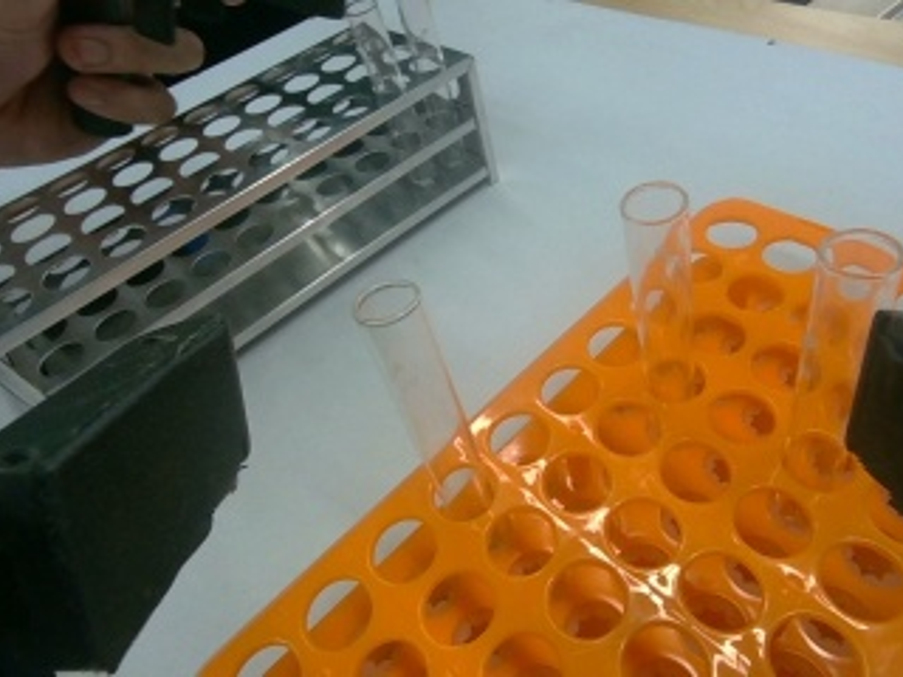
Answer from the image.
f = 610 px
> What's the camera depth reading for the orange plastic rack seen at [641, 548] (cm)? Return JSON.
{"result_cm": 15.6}
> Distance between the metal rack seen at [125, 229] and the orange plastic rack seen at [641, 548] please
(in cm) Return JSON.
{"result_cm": 23.4}
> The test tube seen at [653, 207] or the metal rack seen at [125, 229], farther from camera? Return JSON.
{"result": "metal rack"}
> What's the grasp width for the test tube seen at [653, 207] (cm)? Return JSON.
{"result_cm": 1.3}
